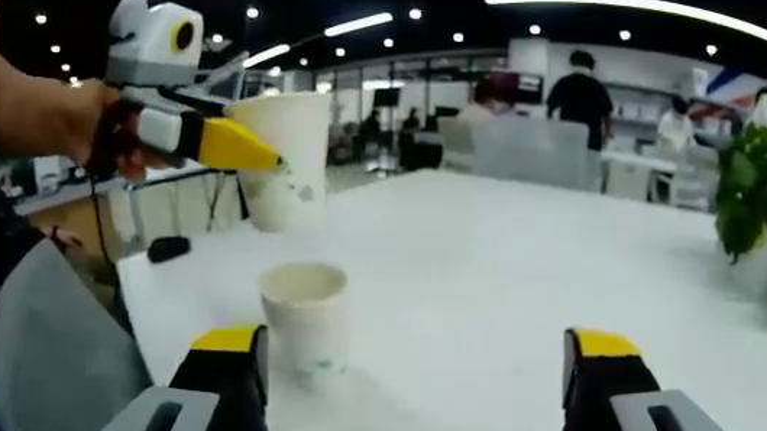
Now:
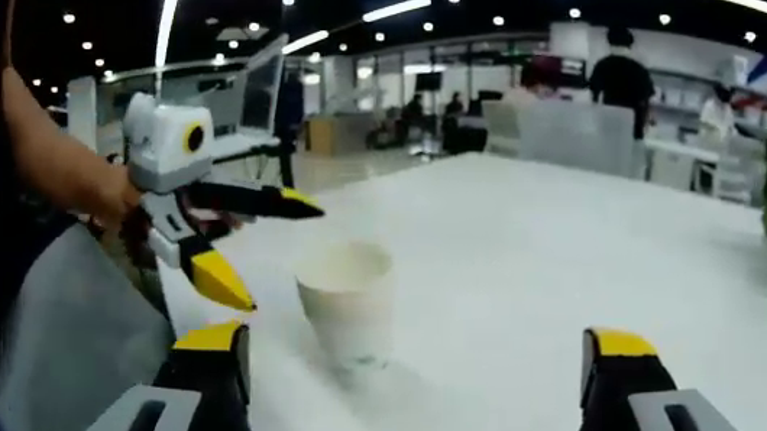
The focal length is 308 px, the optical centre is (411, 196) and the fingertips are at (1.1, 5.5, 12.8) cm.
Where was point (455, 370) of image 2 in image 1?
[414, 379]
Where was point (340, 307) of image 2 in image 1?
[301, 317]
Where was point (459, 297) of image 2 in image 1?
[415, 309]
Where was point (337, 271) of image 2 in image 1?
[297, 283]
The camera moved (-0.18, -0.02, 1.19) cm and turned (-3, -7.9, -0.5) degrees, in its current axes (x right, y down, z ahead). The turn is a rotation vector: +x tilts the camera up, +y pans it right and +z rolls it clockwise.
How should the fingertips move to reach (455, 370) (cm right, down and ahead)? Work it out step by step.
In image 1: (414, 379)
Lens distortion: too large to triangulate
Estimated depth ≈ 24.1 cm
Right of the camera ≈ 3.9 cm
Down from the camera ≈ 15.6 cm
From the fingertips = (right, down, depth) − fingertips = (3.9, 15.6, 24.1) − (1.1, 5.5, 12.8) = (2.8, 10.1, 11.3) cm
Is that point where the fingertips would close? no
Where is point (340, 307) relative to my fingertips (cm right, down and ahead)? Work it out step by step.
In image 1: (301, 317)
Lens distortion: too large to triangulate
Estimated depth ≈ 18.7 cm
Right of the camera ≈ -4.6 cm
Down from the camera ≈ 7.2 cm
From the fingertips = (right, down, depth) − fingertips = (-4.6, 7.2, 18.7) − (1.1, 5.5, 12.8) = (-5.7, 1.7, 5.9) cm
Is that point where the fingertips would close? no
